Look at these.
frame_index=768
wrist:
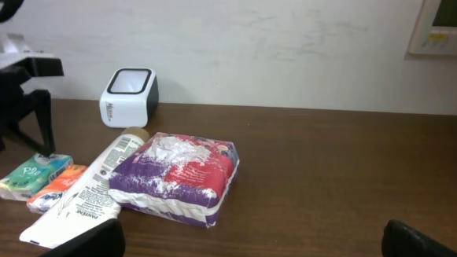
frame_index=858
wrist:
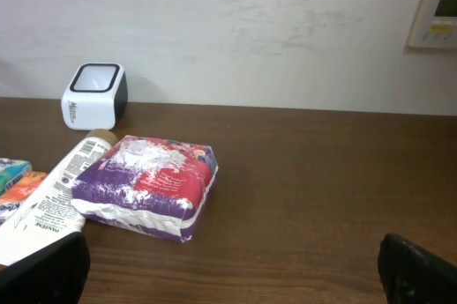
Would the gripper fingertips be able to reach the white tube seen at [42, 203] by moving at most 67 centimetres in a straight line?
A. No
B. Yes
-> B
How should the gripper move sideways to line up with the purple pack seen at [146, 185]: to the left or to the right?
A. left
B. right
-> A
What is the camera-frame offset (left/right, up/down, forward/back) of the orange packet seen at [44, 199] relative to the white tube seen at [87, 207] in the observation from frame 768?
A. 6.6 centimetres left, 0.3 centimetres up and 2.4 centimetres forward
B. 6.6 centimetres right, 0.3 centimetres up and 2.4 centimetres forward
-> A
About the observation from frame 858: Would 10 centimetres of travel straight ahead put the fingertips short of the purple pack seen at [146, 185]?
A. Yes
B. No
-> A
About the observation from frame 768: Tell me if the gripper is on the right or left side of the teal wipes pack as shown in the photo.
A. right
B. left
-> A
